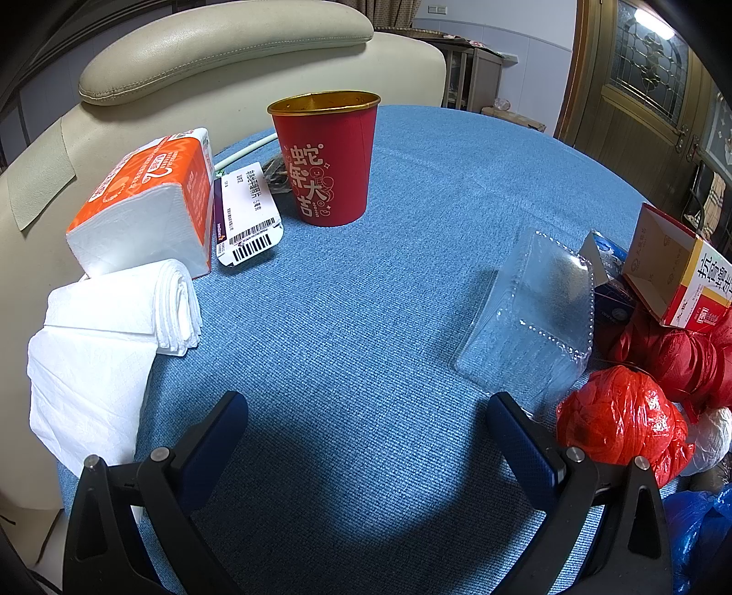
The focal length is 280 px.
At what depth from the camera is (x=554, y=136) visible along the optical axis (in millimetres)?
1546

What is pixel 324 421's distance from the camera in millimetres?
105

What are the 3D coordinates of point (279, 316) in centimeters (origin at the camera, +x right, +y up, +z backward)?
(-4.2, -0.1, -13.4)

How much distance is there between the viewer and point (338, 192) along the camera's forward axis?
0.154 metres

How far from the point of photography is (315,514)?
83mm

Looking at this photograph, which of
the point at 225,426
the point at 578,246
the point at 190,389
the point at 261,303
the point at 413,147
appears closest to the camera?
the point at 225,426

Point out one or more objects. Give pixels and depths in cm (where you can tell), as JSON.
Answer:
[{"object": "white label", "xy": [247, 215], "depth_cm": 15.7}, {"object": "open carton", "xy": [681, 274]}, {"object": "orange tissue pack", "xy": [146, 202], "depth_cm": 9.9}, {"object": "red paper cup", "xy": [325, 158], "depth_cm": 13.3}]

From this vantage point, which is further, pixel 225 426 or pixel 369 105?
pixel 369 105

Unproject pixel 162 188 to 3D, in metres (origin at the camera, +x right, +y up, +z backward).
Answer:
(-0.099, 0.061, -0.101)

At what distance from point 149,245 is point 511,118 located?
220.0 cm

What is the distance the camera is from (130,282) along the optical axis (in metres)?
0.100

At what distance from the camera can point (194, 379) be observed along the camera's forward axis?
0.112 m

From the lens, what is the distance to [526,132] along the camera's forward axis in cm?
37.7

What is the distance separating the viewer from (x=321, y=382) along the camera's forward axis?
0.114 m

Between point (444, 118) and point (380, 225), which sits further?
point (444, 118)

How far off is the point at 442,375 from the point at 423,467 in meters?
0.041

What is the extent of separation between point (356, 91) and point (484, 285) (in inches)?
5.86

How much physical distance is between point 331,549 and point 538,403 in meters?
0.105
